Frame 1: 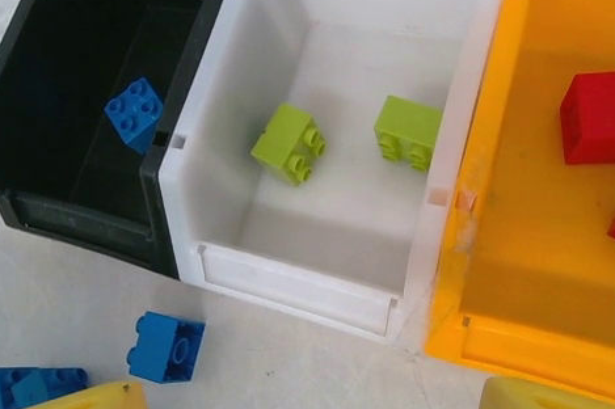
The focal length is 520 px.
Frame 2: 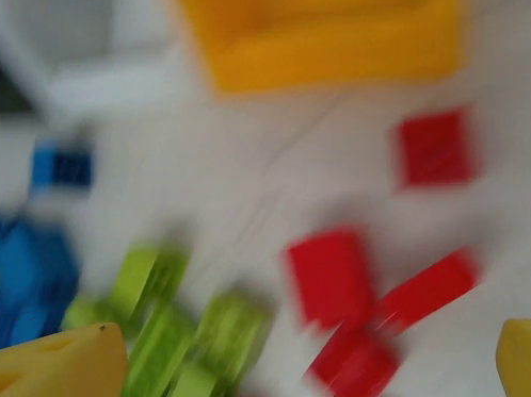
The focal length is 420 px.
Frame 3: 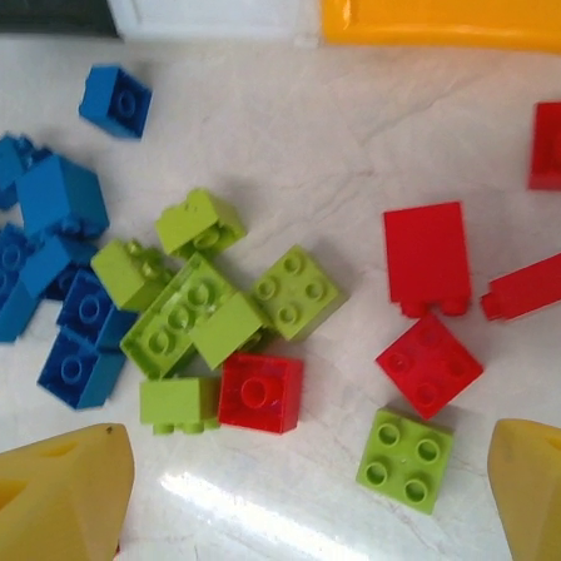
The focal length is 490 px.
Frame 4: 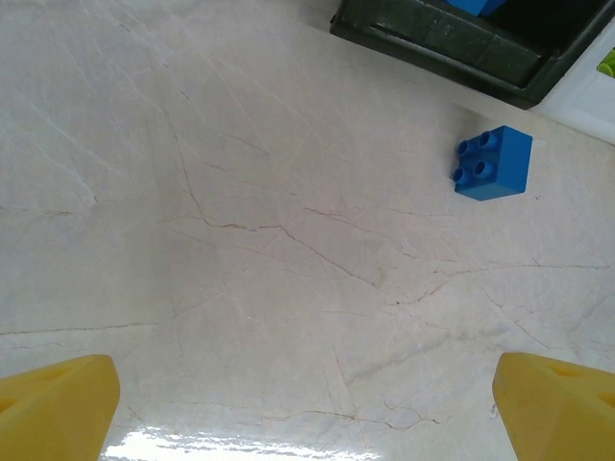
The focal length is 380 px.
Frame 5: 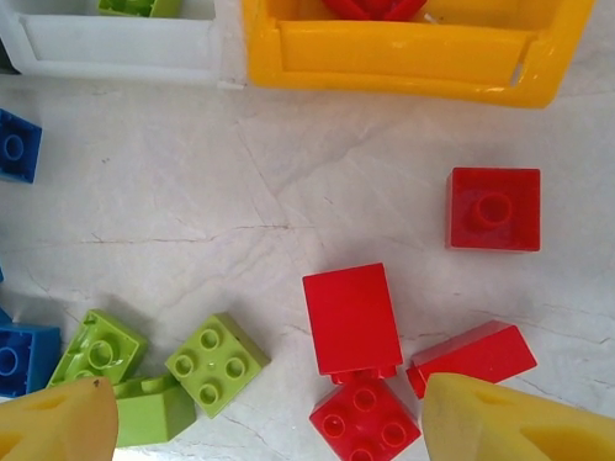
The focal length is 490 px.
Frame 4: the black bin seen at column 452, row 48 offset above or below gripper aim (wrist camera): 7.3 cm up
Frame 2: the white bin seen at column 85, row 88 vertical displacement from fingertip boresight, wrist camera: 1.6 cm up
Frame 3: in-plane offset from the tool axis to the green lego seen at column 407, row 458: 4.1 cm to the right / 8.4 cm down
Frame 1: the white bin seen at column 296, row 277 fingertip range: 13.5 cm
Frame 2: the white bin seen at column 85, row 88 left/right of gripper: left
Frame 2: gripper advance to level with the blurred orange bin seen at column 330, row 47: 12.7 cm
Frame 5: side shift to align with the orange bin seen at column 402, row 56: 5.2 cm to the right
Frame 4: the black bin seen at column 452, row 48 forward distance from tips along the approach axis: 12.9 cm
